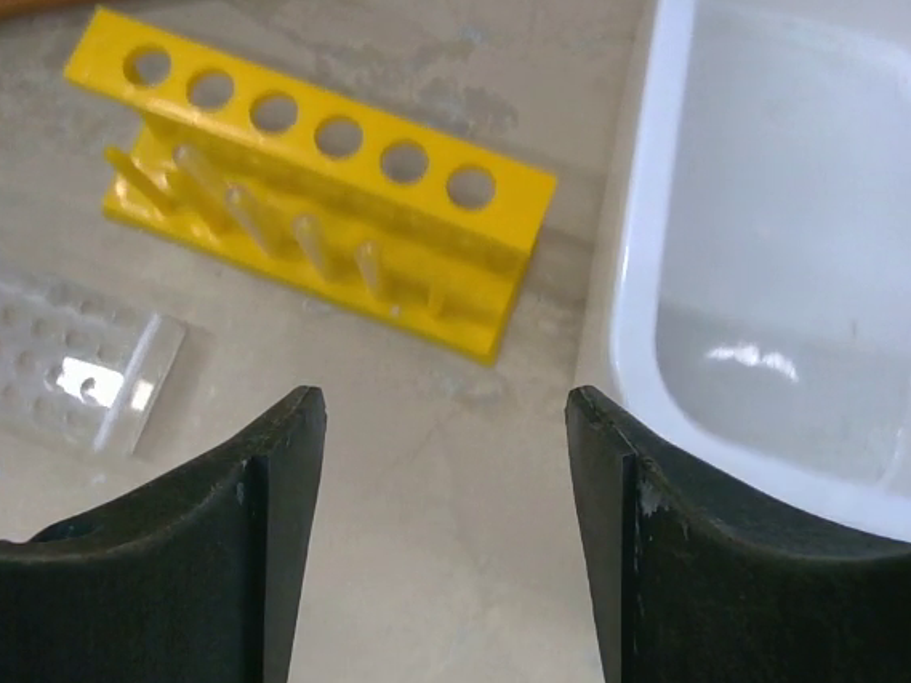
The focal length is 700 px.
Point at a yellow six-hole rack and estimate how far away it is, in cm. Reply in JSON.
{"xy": [418, 208], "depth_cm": 30.3}
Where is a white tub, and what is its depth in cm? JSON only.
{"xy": [852, 315], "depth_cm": 39.1}
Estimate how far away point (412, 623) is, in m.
0.354
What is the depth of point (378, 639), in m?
0.352
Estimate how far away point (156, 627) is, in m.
0.065
